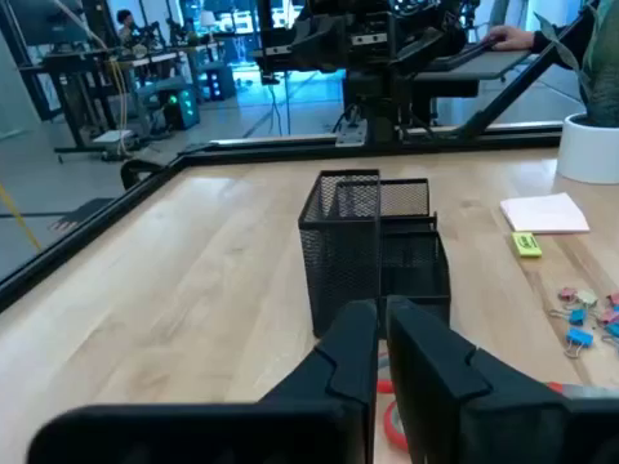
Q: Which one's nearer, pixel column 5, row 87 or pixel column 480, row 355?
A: Pixel column 480, row 355
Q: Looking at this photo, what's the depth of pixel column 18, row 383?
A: 0.33 metres
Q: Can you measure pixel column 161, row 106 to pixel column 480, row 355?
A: 5.20 metres
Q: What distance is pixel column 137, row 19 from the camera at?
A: 4.63 metres
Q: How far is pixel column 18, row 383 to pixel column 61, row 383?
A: 0.03 metres
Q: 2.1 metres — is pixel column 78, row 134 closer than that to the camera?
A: No
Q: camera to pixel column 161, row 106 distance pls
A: 4.79 metres
